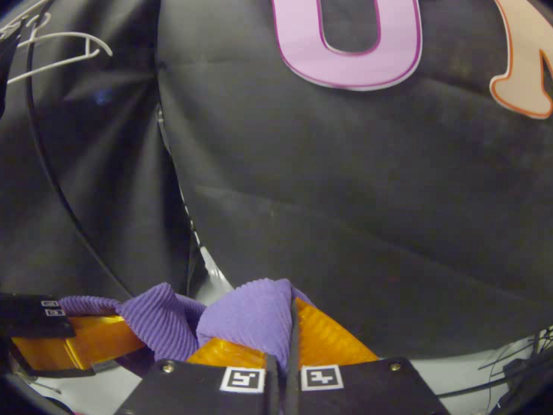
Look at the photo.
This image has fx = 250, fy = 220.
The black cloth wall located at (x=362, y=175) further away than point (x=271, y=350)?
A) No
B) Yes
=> B)
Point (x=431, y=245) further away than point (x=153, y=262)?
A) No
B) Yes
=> A)
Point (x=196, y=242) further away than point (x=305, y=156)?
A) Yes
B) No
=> A)
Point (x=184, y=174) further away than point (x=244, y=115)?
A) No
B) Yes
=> B)
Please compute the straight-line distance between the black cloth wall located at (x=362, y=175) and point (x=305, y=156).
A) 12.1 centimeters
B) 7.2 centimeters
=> A)
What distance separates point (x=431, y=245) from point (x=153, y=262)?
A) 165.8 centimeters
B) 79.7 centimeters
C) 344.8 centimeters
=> B)
